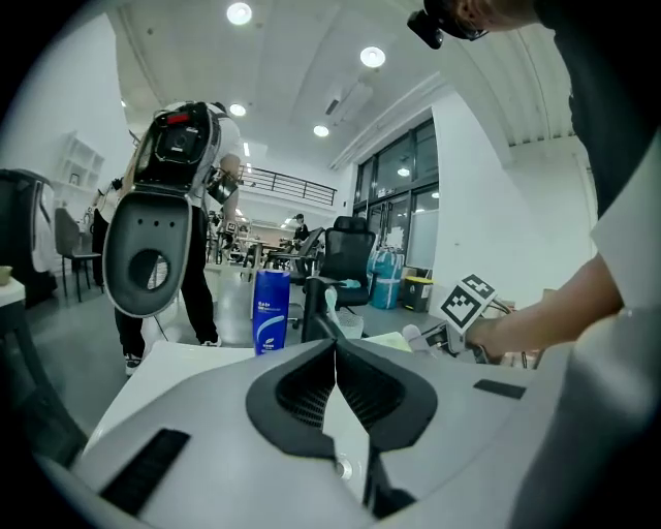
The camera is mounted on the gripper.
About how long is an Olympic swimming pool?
An Olympic swimming pool is 50 metres long.

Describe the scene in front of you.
You are in a bright, open indoor room with white walls and round ceiling lights. A blue container stands on a white surface ahead, with a black office chair behind it. A person wearing a large backpack-like device stands on the left, and another person reaches in from the right holding something with a black-and-white square marker.

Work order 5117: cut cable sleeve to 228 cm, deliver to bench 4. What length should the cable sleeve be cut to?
228 cm

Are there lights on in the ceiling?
Yes, several are lit.

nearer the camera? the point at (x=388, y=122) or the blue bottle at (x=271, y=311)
the blue bottle at (x=271, y=311)

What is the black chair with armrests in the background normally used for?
Sitting on

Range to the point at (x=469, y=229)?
1.86 m

